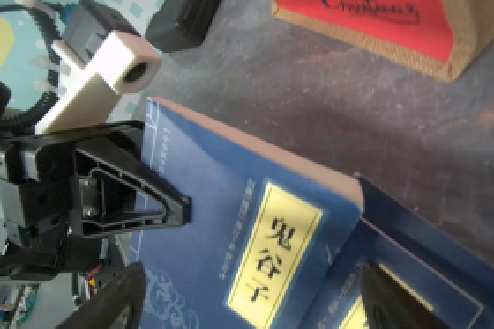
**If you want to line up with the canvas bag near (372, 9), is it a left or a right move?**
Right

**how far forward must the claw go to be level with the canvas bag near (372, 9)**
155 millimeters

